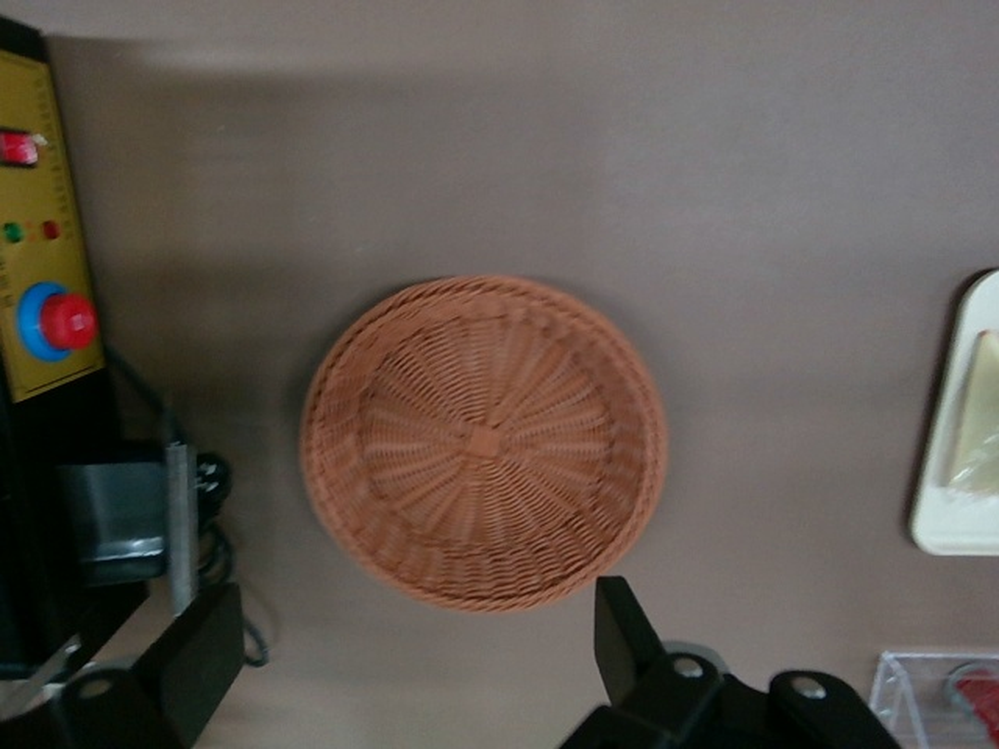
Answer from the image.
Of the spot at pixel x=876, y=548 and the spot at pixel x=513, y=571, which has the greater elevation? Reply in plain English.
It's the spot at pixel x=513, y=571.
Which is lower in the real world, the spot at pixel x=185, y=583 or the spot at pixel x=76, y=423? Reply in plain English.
The spot at pixel x=76, y=423 is lower.
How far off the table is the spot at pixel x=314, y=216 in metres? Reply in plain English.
Its height is 0.000 metres.
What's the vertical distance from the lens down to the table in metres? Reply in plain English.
The camera is at 0.502 metres.
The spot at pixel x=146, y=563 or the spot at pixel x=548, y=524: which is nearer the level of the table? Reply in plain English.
The spot at pixel x=548, y=524 is lower.
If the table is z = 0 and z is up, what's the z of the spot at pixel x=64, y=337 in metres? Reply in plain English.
It's 0.084 metres up.
